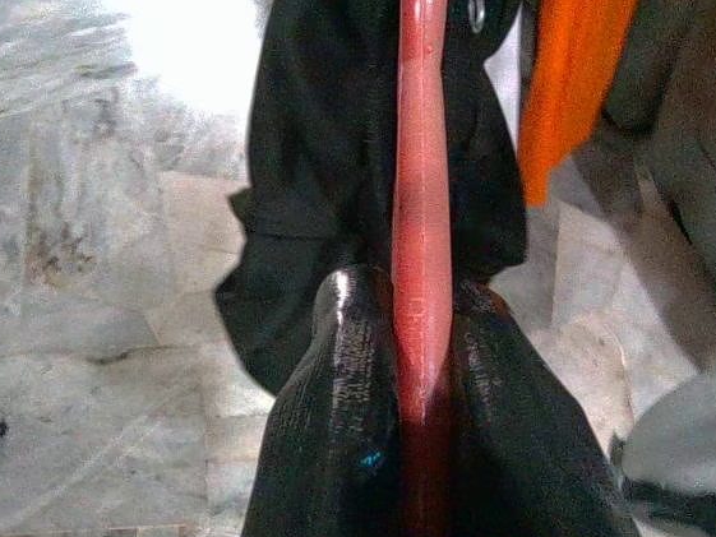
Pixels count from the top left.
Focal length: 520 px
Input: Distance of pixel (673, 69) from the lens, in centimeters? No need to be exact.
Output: 101 cm
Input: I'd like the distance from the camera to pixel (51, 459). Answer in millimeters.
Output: 853 mm
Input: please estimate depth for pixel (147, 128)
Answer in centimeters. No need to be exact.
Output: 135 cm
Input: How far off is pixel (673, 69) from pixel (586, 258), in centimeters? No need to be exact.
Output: 41 cm
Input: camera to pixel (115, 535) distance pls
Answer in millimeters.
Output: 781 mm
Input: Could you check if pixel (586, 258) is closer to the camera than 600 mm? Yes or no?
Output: no
